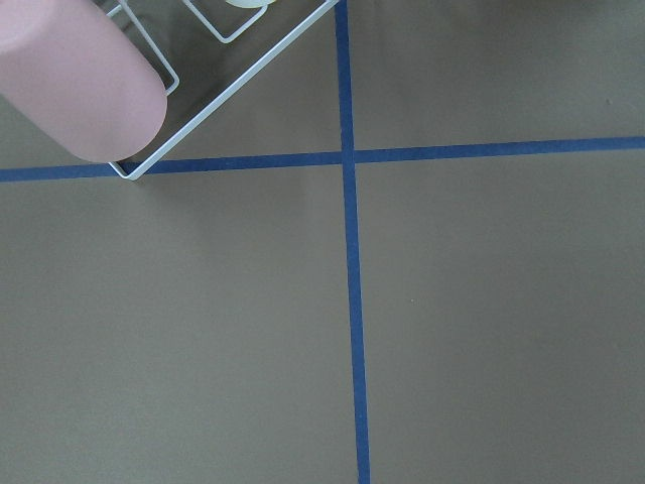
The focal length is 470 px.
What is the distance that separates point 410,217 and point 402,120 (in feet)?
0.247

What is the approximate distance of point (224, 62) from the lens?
1.186 ft

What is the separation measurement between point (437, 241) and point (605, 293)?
13.8 cm

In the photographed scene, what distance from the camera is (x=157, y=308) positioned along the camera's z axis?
0.369m

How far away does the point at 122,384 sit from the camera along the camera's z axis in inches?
14.63

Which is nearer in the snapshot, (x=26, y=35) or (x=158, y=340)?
(x=26, y=35)

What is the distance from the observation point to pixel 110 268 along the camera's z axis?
0.368 metres

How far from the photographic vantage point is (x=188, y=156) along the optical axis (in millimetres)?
365

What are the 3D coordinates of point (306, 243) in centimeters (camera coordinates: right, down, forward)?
(-1.3, -0.1, 36.7)

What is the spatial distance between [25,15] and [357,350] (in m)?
0.293

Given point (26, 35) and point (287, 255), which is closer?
point (26, 35)

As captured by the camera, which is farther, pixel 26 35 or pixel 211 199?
pixel 211 199

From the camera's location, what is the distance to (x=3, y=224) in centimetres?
36.8

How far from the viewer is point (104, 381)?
0.372 meters

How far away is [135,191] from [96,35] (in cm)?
14.6

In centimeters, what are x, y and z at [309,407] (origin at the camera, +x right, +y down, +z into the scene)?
(-1.0, 12.9, 37.1)

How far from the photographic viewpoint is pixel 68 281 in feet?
1.210

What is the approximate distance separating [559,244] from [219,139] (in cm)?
27.8

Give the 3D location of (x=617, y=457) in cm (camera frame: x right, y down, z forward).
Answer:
(23.5, 17.0, 37.2)

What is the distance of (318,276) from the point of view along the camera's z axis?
368 mm

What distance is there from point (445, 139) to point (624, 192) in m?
0.145
